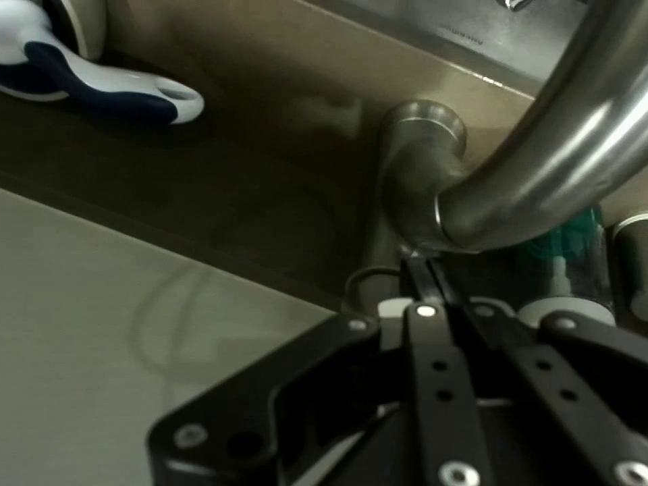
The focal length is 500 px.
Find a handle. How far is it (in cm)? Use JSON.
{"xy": [142, 96], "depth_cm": 32.0}
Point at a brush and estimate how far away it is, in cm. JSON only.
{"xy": [1, 28], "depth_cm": 29.6}
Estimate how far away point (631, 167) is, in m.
0.121
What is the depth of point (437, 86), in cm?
32.3
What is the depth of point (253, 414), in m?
0.092
